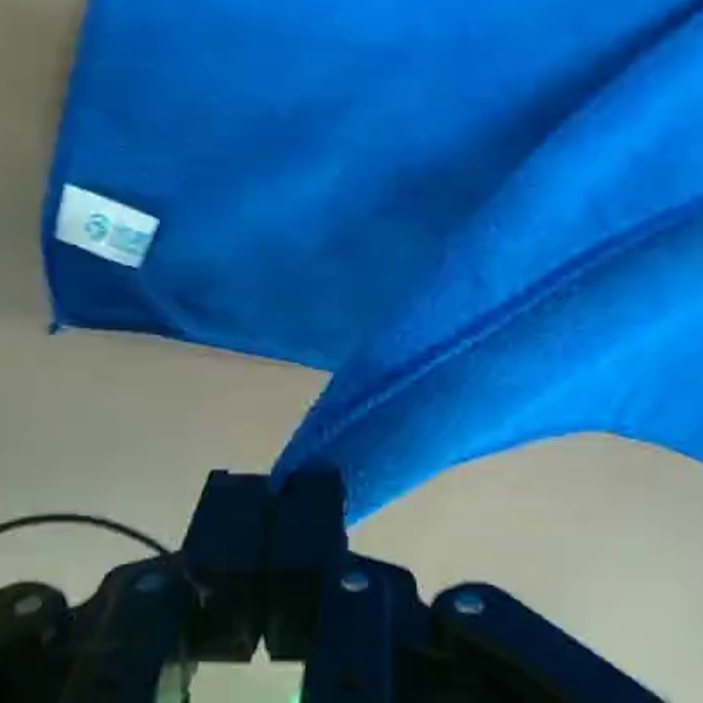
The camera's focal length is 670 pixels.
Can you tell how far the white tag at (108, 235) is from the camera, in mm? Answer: 249 mm.
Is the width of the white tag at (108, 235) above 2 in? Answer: No.
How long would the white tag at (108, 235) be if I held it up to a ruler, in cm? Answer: 3.4 cm.
